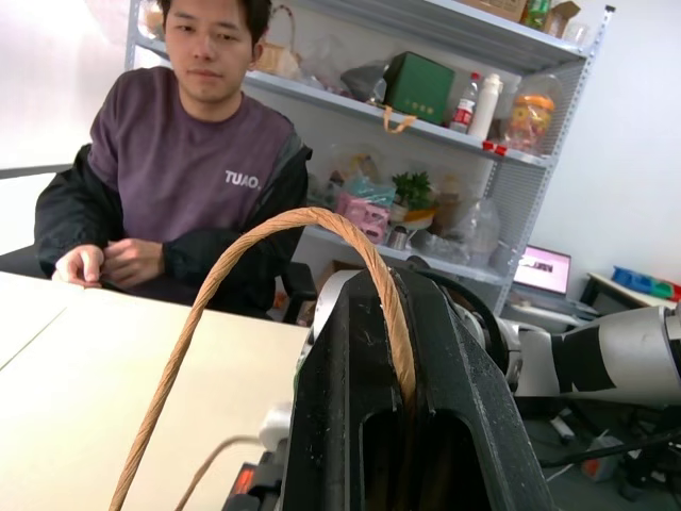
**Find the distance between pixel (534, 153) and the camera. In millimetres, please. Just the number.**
1543

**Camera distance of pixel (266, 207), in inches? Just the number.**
34.7

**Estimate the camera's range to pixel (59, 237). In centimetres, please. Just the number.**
75.2

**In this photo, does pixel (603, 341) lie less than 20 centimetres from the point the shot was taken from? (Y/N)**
N.

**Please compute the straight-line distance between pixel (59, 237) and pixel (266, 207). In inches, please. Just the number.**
15.1

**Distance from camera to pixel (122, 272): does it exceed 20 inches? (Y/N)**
Y.

